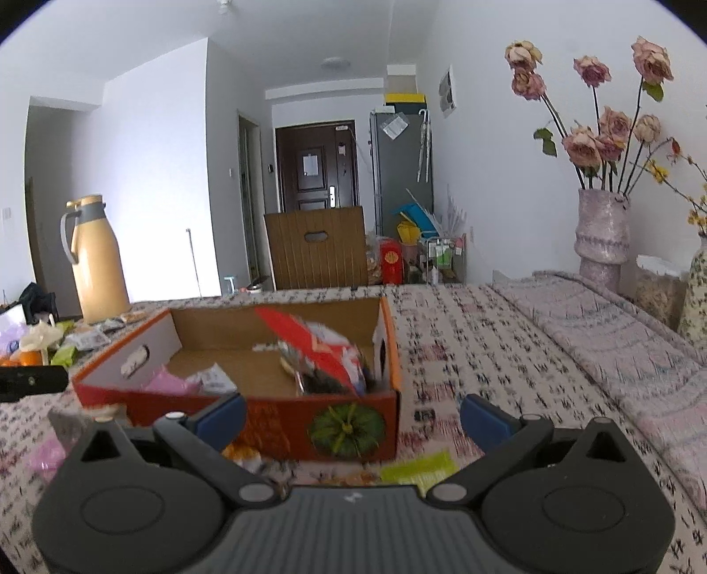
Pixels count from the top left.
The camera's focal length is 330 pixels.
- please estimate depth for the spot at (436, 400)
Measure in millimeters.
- It's about 322mm away.
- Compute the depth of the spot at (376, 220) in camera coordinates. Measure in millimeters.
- The depth is 3073mm.
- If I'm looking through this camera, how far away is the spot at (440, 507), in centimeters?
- Roughly 5.3cm from the viewpoint.
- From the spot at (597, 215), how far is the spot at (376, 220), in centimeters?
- The distance is about 269.9cm.
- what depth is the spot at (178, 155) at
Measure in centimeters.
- Somewhere near 233.9cm.
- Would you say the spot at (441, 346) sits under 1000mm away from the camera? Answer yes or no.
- yes
